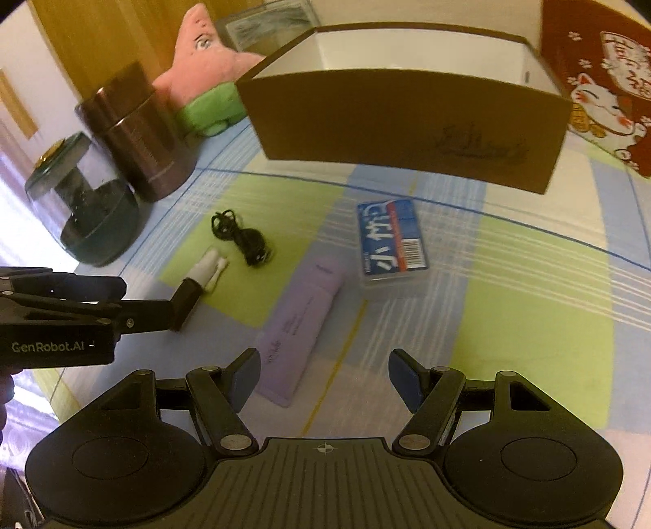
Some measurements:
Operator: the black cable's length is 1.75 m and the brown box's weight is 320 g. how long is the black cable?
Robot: the black cable is 1.75 m long.
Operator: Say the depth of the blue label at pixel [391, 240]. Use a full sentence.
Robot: The blue label at pixel [391, 240] is at a depth of 22.5 cm.
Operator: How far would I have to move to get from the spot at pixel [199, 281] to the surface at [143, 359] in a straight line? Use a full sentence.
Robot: The vector from the spot at pixel [199, 281] to the surface at [143, 359] has a length of 9.6 cm.
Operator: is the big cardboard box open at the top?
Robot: yes, the big box is open at the top.
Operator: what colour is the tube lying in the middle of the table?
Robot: the tube is light purple.
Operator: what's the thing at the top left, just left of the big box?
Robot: it's a pink starfish plush toy with green bottoms.
